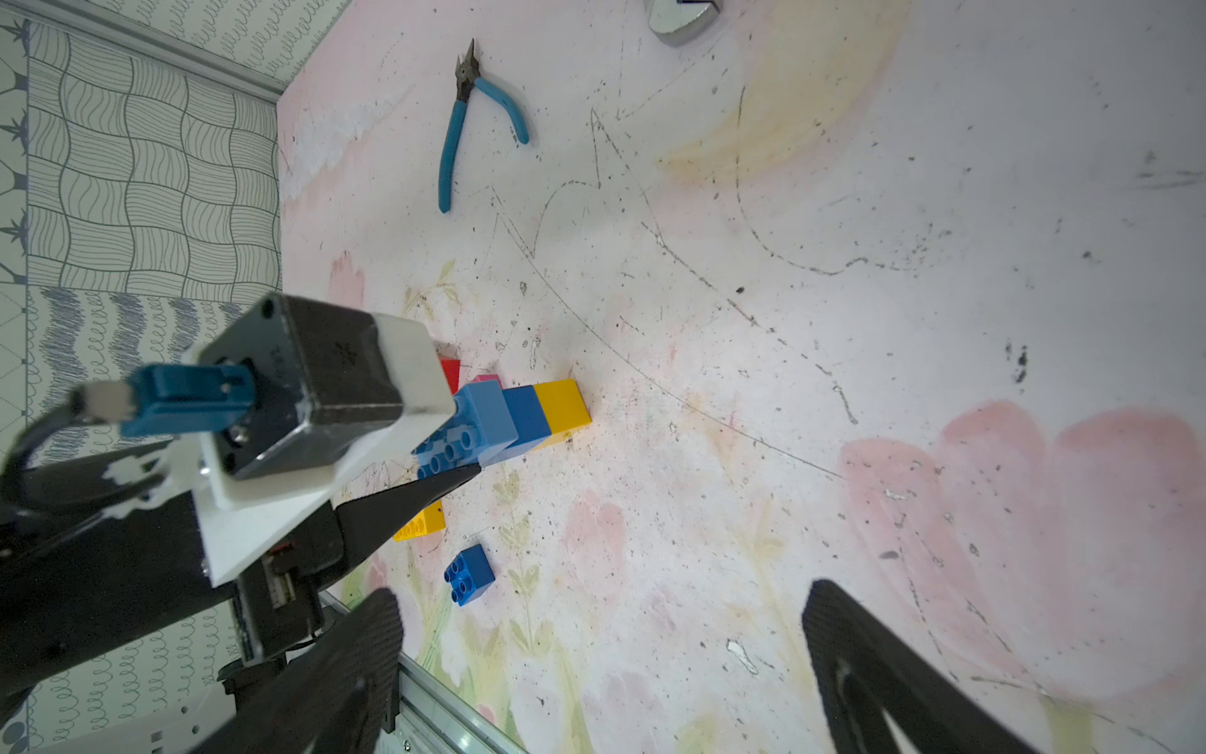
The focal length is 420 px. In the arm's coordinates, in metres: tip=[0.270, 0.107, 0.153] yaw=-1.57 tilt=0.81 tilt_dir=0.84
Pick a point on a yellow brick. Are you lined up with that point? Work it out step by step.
Yellow brick: at (563, 404)
Where the gripper would land if lowered straight down: (778, 491)
Error right in the image ≈ -0.125 m
Error up in the image ≈ 0.037 m
Image right, in the arm's axes = (cos(yaw), sin(yaw)) = (cos(-1.57), sin(-1.57)) = (0.001, -1.000)
Image up, in the arm's axes = (-sin(yaw), cos(yaw)) = (1.000, 0.001)
Move = error right · image right + error up · image up = -0.125 · (0.001, -1.000) + 0.037 · (1.000, 0.001) = (0.037, 0.125) m
New position = tip + move = (0.270, 0.107) + (0.037, 0.125) = (0.307, 0.232) m
Distance to move = √(0.037² + 0.125²) = 0.130 m
Lined up (within 0.02 m)? 0.130 ≥ 0.02, so no
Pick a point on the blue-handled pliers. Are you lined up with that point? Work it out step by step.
Blue-handled pliers: at (471, 80)
Where the gripper would land if lowered straight down: (778, 491)
Error right in the image ≈ -0.231 m
Error up in the image ≈ 0.281 m
Image right, in the arm's axes = (cos(yaw), sin(yaw)) = (cos(-1.57), sin(-1.57)) = (0.001, -1.000)
Image up, in the arm's axes = (-sin(yaw), cos(yaw)) = (1.000, 0.001)
Move = error right · image right + error up · image up = -0.231 · (0.001, -1.000) + 0.281 · (1.000, 0.001) = (0.281, 0.231) m
New position = tip + move = (0.270, 0.107) + (0.281, 0.231) = (0.551, 0.338) m
Distance to move = √(0.281² + 0.231²) = 0.364 m
Lined up (within 0.02 m)? 0.364 ≥ 0.02, so no
